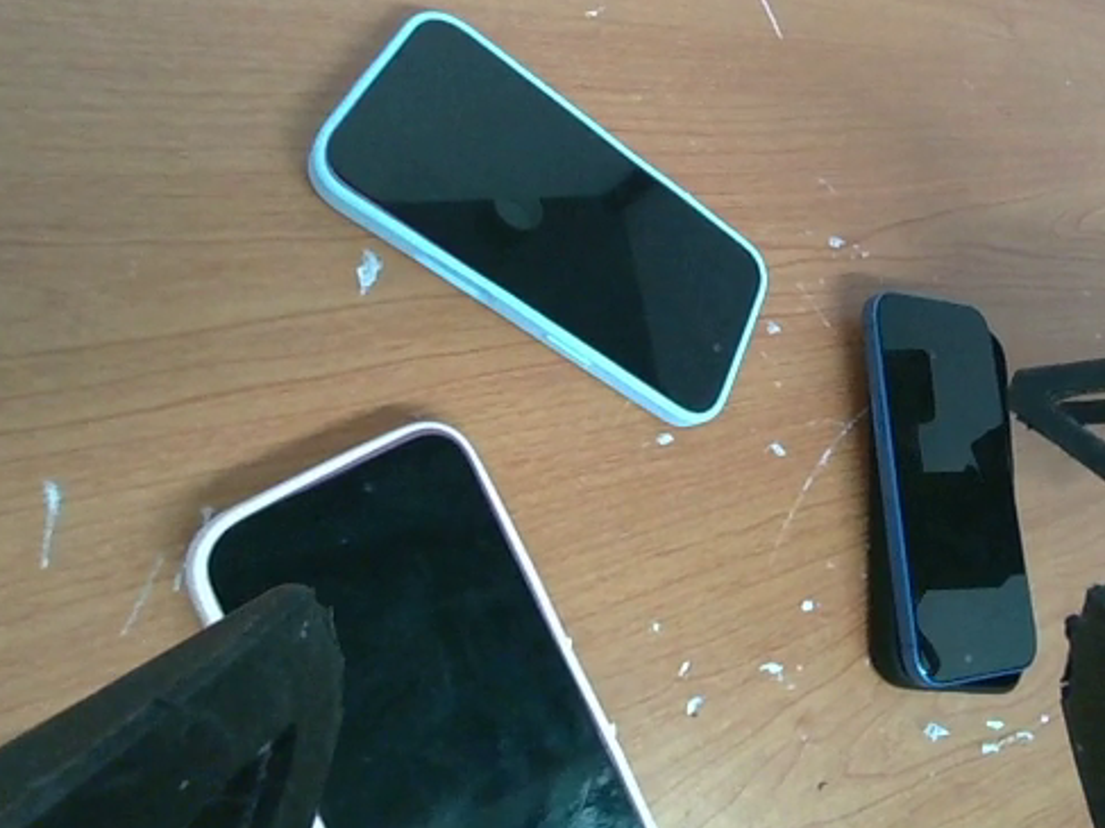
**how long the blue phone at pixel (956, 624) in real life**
About 14.8 centimetres.

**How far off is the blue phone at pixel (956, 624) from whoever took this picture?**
About 32.5 centimetres.

